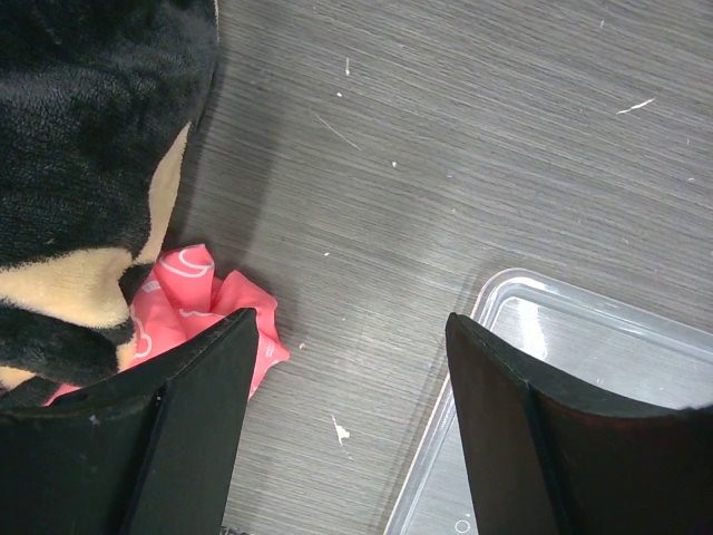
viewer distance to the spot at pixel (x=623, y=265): 11.5 inches
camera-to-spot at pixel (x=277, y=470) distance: 12.3 inches
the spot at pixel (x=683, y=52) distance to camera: 10.8 inches
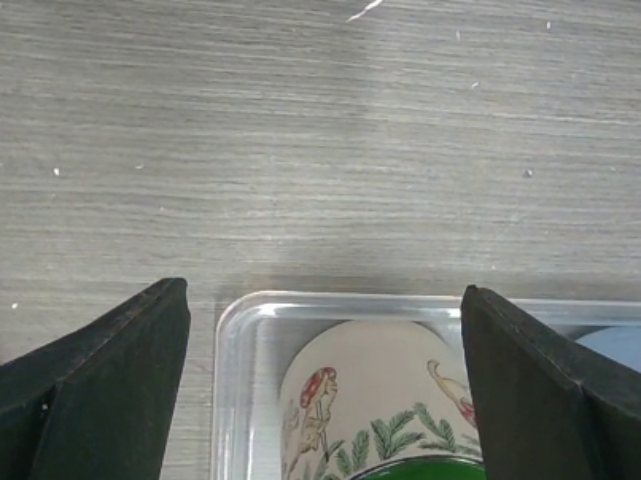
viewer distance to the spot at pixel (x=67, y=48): 10.4 inches
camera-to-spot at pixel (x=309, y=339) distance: 13.0 inches
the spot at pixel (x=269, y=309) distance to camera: 12.4 inches
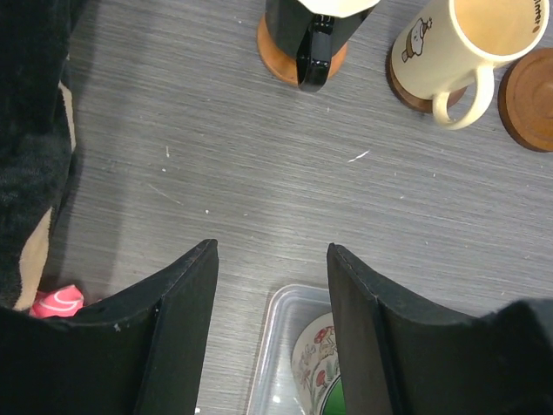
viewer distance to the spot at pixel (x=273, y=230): 13.1 inches
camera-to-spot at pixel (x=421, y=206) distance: 13.8 inches
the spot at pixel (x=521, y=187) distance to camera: 14.4 inches
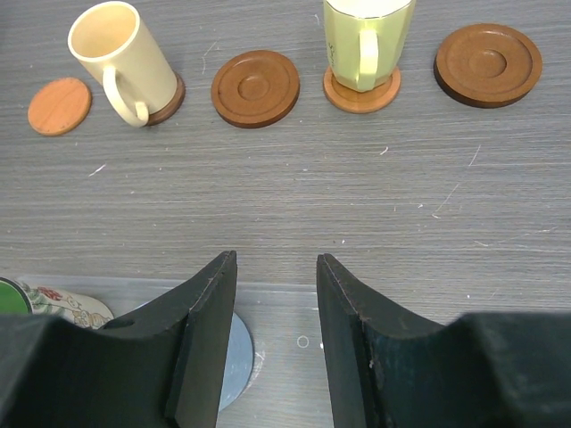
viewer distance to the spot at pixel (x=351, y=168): 15.0 inches
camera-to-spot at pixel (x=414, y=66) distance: 16.2 inches
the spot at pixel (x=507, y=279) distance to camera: 12.6 inches
